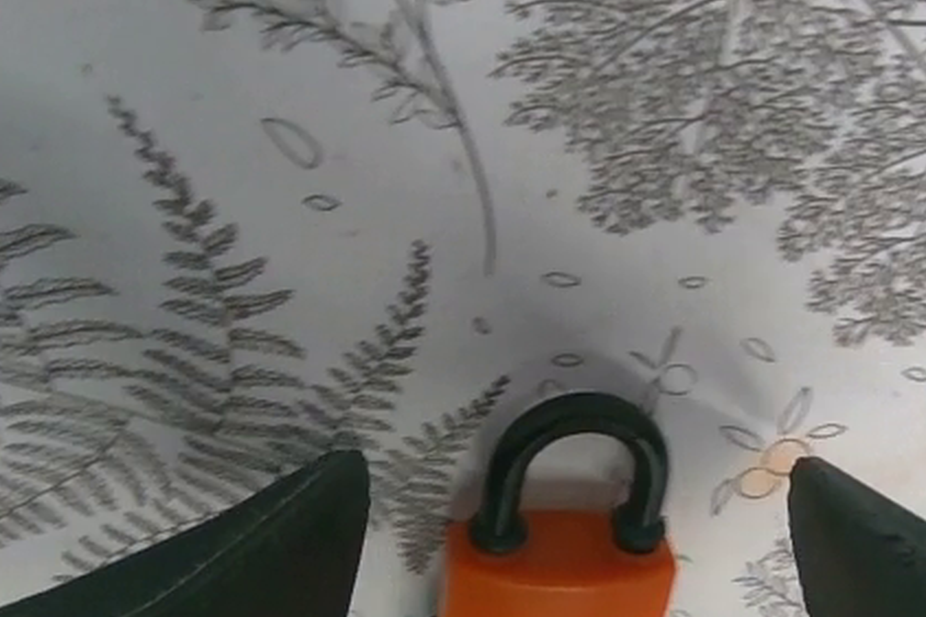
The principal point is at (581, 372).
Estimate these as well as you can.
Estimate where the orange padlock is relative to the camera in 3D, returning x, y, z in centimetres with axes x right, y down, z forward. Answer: (-0.5, 4.1, 15.0)
